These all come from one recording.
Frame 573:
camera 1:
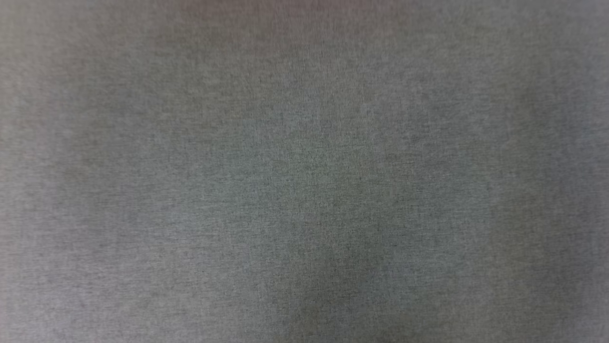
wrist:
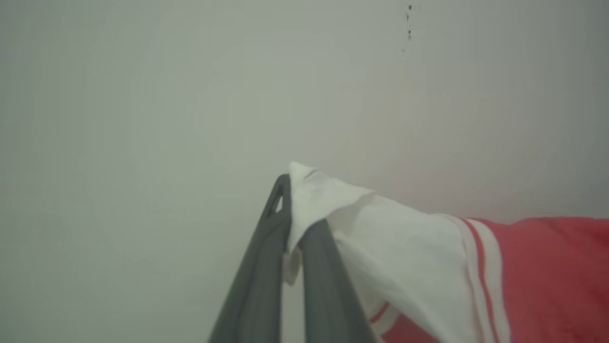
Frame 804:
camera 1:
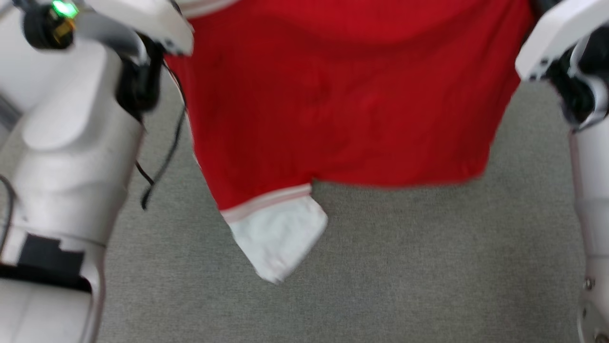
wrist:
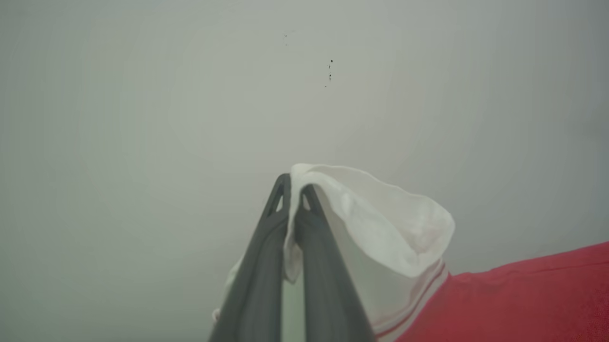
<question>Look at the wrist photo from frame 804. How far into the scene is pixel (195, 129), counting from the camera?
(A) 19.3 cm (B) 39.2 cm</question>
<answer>(B) 39.2 cm</answer>
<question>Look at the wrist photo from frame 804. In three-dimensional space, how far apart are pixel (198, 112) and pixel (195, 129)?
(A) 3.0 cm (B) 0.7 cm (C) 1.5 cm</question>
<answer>(A) 3.0 cm</answer>
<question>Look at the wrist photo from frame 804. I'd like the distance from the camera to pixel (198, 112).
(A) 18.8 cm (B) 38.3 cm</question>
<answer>(B) 38.3 cm</answer>
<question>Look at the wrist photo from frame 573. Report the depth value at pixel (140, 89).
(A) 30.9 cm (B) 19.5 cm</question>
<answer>(A) 30.9 cm</answer>
